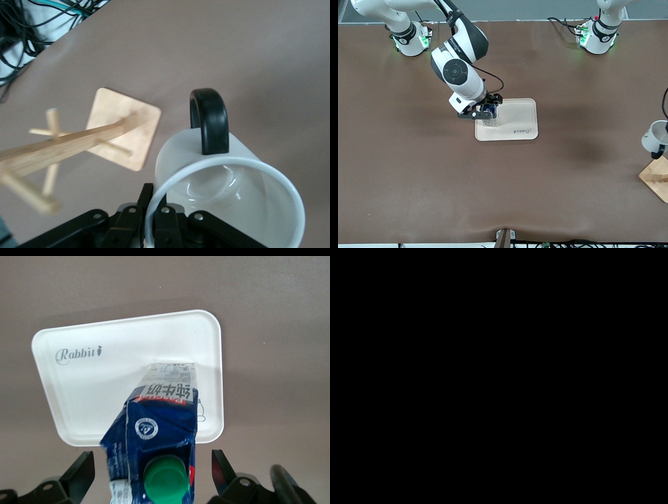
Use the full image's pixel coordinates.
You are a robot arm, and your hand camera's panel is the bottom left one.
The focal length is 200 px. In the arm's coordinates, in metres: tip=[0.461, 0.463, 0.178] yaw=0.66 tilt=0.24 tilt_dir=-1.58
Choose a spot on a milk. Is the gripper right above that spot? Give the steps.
Milk: pixel (155, 434)
Spot straight below the gripper: (153, 453)
Error right in the image ≈ 0.005 m
Error up in the image ≈ 0.026 m
Image right, in the arm's axes = (cos(yaw), sin(yaw)) = (cos(0.66), sin(0.66)) = (0.790, 0.613)
Image up, in the arm's axes = (-sin(yaw), cos(yaw)) = (-0.613, 0.790)
Move = error right × image right + error up × image up = 0.005 × (0.790, 0.613) + 0.026 × (-0.613, 0.790) = (-0.012, 0.024) m
Target = tip + move = (0.461, 0.463) + (-0.012, 0.024) = (0.449, 0.487) m
Length of the move = √((-0.012)² + 0.024²) = 0.027 m
Lined up (within 0.02 m)? 0.027 ≥ 0.02, so no
